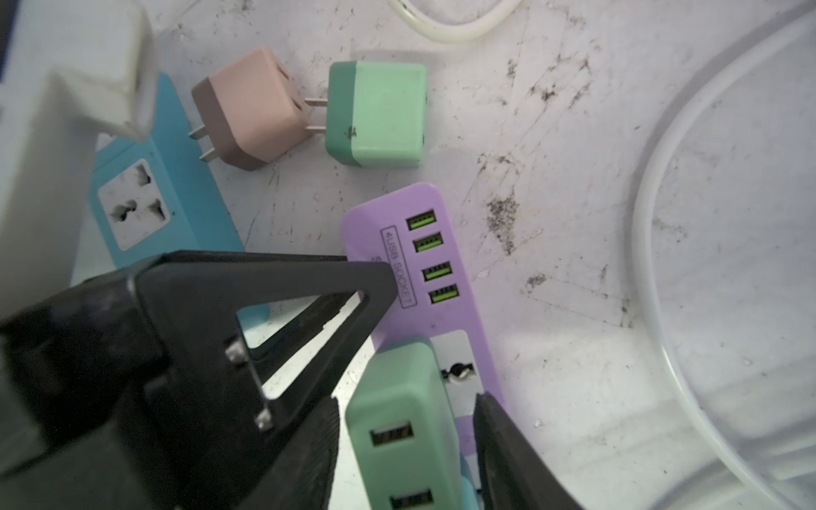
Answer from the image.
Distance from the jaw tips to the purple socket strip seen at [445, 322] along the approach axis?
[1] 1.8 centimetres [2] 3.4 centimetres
[2] 3.4 centimetres
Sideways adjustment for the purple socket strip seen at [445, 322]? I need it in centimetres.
right by 1.9 centimetres
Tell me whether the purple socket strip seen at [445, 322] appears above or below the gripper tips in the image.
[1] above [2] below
[1] above
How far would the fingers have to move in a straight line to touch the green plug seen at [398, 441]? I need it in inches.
0.6 inches
